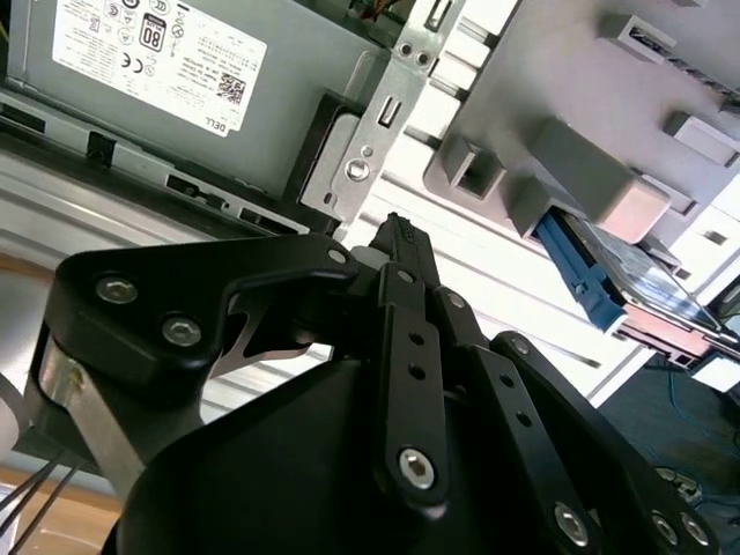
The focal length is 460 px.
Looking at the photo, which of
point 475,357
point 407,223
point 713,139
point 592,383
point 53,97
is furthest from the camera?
point 592,383

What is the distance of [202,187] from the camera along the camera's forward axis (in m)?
0.198

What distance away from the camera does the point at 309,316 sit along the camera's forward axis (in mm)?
110

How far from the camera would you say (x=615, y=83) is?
0.320m

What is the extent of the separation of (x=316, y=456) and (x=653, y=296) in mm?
258

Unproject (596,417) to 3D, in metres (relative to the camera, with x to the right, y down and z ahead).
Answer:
(0.049, 0.031, 0.099)

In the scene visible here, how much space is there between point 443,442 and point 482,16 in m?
0.316

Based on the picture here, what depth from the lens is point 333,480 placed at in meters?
0.065

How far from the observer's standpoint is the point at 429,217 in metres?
0.384

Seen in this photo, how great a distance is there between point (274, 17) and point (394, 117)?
59 millimetres

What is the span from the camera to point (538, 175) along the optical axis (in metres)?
0.355

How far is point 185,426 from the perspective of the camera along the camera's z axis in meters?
0.072

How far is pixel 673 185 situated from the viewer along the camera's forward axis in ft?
1.157

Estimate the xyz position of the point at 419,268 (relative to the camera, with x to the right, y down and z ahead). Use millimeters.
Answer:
(15, -2, 133)

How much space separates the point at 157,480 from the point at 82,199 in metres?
0.401

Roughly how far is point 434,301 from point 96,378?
80mm

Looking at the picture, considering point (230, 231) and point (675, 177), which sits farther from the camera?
point (675, 177)

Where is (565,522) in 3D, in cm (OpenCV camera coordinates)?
(2.8, 3.5, 6.4)

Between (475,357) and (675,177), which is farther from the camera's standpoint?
(675,177)

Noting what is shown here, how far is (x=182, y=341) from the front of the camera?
72 mm

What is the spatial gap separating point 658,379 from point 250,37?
1791 mm

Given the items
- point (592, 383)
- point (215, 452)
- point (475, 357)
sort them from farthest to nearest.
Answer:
1. point (592, 383)
2. point (475, 357)
3. point (215, 452)

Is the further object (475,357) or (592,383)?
(592,383)
